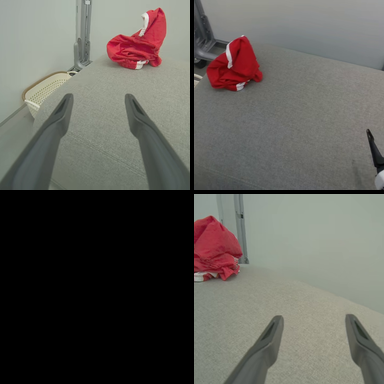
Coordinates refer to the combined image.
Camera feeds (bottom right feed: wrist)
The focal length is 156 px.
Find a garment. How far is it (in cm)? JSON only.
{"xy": [207, 251], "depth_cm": 38.4}
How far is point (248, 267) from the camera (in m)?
0.57
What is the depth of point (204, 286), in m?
0.40
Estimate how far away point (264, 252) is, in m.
0.97
